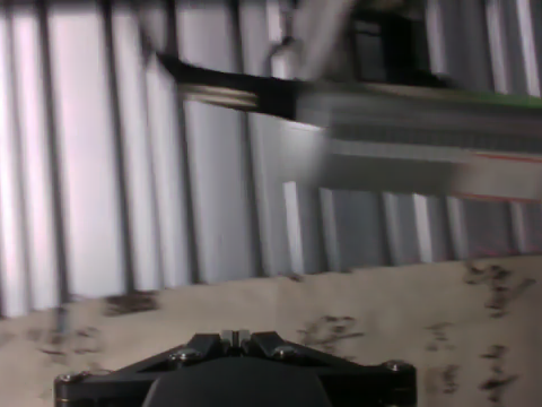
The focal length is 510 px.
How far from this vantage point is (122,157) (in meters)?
0.310

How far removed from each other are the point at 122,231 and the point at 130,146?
0.052m

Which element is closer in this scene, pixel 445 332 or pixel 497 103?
pixel 497 103

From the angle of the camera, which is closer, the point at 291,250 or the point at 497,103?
the point at 497,103

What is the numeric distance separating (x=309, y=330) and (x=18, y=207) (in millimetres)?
191

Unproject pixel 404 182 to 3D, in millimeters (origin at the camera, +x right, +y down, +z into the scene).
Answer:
(35, -5, 136)

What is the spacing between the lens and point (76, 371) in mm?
296

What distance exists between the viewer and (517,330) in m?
0.317

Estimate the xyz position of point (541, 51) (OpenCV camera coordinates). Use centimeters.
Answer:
(17.0, -9.6, 33.1)

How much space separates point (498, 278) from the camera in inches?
12.38

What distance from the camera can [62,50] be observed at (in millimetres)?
309

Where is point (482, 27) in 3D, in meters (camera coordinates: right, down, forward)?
(0.133, -0.111, 0.330)

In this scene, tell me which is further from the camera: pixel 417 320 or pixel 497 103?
pixel 417 320

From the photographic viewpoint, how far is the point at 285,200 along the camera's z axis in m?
0.316

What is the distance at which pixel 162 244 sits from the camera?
0.309m

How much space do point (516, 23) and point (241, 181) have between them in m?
0.201

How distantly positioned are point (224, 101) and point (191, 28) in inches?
8.30

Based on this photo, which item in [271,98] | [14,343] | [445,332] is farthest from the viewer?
[445,332]

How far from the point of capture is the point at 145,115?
1.022ft

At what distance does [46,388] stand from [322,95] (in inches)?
10.33

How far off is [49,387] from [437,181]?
0.864ft

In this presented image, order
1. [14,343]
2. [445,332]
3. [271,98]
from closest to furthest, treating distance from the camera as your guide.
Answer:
[271,98] → [14,343] → [445,332]

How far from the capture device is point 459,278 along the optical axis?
31.3cm
